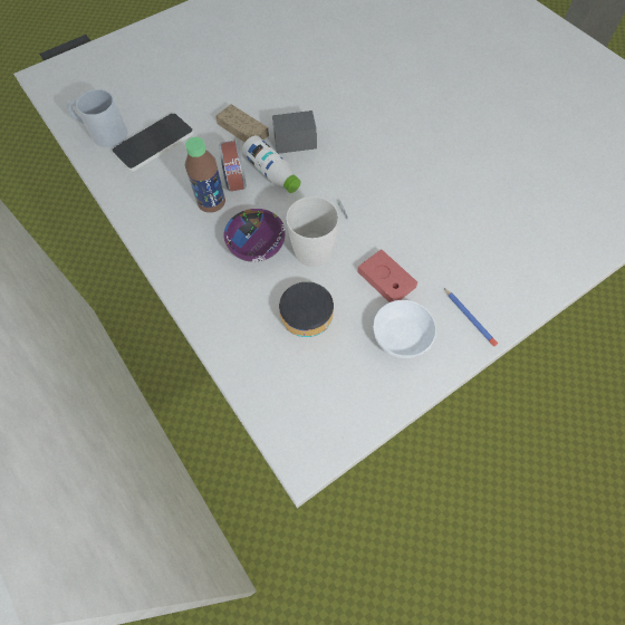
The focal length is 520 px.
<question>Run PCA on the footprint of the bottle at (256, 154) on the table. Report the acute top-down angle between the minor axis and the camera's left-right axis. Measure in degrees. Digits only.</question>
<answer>39</answer>
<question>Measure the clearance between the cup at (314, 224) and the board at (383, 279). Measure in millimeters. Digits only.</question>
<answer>50</answer>
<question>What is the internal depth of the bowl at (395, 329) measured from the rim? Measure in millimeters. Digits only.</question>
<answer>28</answer>
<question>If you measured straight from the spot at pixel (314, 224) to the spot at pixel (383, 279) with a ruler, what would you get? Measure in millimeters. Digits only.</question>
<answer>152</answer>
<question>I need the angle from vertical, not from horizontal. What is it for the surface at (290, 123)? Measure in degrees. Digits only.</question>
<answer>90</answer>
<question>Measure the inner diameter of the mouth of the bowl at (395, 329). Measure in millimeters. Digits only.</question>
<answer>92</answer>
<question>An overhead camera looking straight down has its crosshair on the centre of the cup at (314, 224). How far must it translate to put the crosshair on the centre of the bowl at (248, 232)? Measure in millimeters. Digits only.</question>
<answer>100</answer>
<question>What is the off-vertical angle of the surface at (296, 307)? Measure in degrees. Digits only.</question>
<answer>90</answer>
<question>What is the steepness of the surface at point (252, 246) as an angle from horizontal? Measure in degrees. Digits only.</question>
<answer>0</answer>
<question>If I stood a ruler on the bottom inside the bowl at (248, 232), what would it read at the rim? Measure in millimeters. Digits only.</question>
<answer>28</answer>
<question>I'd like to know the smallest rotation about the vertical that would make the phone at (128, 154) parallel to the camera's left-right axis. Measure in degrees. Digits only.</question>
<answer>42</answer>
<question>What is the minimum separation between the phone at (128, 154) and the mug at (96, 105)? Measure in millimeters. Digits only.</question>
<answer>8</answer>
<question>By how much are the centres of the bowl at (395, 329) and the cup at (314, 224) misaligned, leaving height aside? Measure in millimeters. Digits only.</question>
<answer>212</answer>
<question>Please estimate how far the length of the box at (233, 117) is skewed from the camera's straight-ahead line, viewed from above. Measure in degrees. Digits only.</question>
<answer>48</answer>
